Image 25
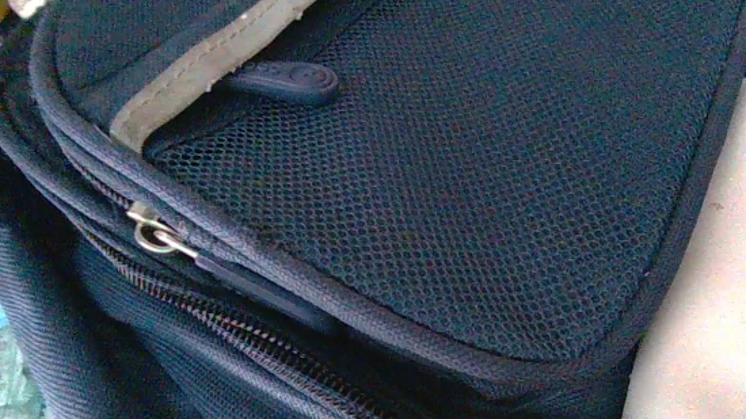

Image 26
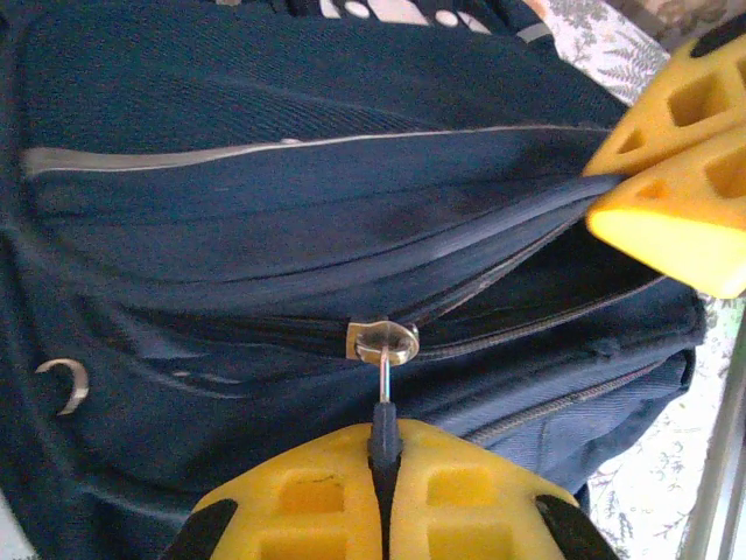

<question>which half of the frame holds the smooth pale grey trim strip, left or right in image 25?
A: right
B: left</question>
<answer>B</answer>
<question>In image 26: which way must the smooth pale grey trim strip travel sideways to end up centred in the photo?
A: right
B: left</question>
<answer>B</answer>
